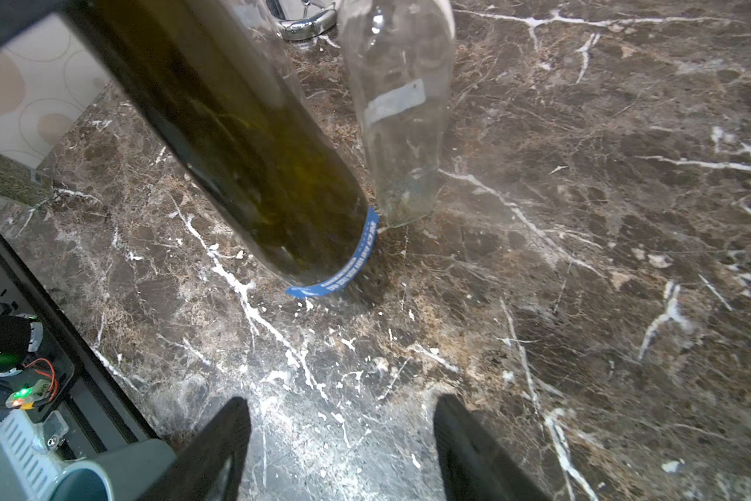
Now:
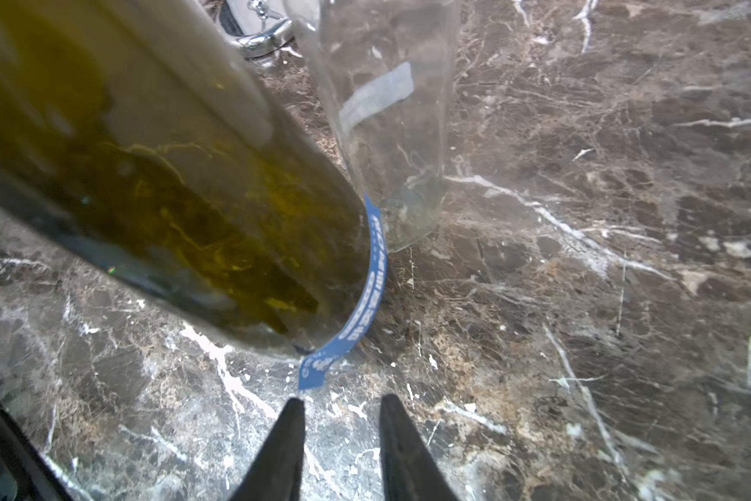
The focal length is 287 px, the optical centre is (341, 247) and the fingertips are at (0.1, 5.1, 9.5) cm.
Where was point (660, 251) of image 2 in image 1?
[600, 254]
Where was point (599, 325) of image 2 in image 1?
[542, 303]
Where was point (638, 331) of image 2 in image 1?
[570, 311]
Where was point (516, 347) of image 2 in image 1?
[476, 312]
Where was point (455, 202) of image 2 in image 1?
[449, 194]
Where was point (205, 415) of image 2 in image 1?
[227, 334]
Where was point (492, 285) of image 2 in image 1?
[466, 264]
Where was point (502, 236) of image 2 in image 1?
[482, 226]
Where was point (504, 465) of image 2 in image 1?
[452, 393]
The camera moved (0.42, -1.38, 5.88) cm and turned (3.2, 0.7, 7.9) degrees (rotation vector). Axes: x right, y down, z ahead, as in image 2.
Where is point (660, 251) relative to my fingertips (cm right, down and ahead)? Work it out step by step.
In image 1: (600, 254)
Lens distortion: small
Without the rotation = (600, 254) rotated by (-3.2, -0.7, -7.9) degrees = (593, 235)
Disparity in x = 593 - 660 = -67 px
Pixels from centre = 593 - 341 = 252 px
Depth = (focal length * move right - pixels from centre * move ahead) / disparity = (287 * 0.42 - 252 * 5.88) / (-67) = (120.54 - 1481.76) / (-67) = -1361.22 / (-67) = 20.3 cm
Right of the camera = (x - centre x) * depth / focal length = (660 - 341) * 20.3 / 287 = 22.6 cm
Down from the camera = (y - centre y) * depth / focal length = (251 - 247) * 20.3 / 287 = 0.3 cm
From the fingertips = (right, down, depth) - fingertips = (22.6, 0.3, 20.3) - (0.1, 5.1, 9.5) = (22.5, -4.8, 10.8) cm
Would the fingertips close on that exact spot? no
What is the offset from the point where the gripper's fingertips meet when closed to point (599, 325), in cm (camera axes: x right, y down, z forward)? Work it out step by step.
In image 1: (542, 303)
Lens distortion: small
Without the rotation = (542, 303) rotated by (-3.2, -0.7, -7.9) degrees = (546, 291)
Disparity in x = 546 - 599 = -53 px
Pixels from centre = 546 - 341 = 205 px
Depth = (focal length * move right - pixels from centre * move ahead) / disparity = (287 * 0.42 - 205 * 5.88) / (-53) = (120.54 - 1205.4) / (-53) = -1084.86 / (-53) = 20.5 cm
Right of the camera ~ 18.5 cm
Down from the camera ~ 5.2 cm
From the fingertips = (right, down, depth) - fingertips = (18.5, 5.2, 20.5) - (0.1, 5.1, 9.5) = (18.4, 0.1, 11.0) cm
Would the fingertips close on that exact spot? no
